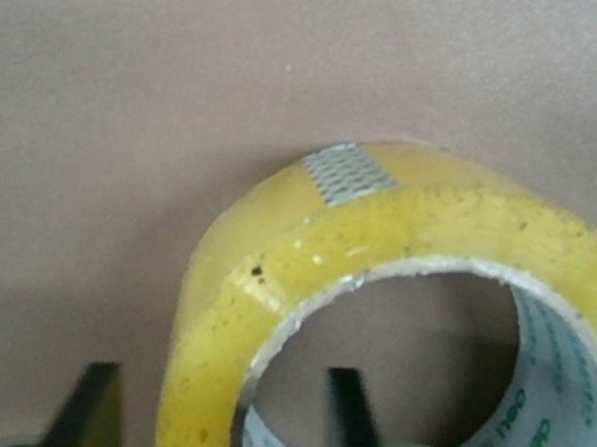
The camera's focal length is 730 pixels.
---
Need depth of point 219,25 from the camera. About 6.5 inches.
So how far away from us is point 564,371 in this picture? 6.7 inches, roughly.
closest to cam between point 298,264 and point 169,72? Point 298,264 sits closer.
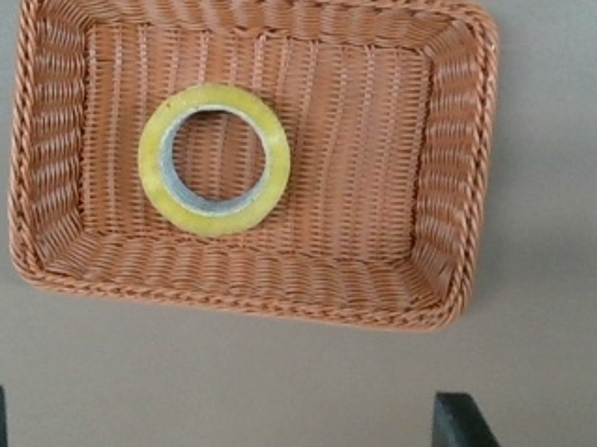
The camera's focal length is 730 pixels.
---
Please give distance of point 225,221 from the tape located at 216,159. About 2.5 inches.
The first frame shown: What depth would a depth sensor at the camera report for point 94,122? Depth: 6.6 inches.
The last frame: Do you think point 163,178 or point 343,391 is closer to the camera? Point 163,178 is closer.
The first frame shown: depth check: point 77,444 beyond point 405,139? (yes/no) no
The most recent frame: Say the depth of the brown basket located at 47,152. 21.4 inches or so.
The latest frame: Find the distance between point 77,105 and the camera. Point 77,105 sits about 22.3 inches away.
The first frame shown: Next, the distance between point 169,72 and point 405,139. Just about 2.3 inches.
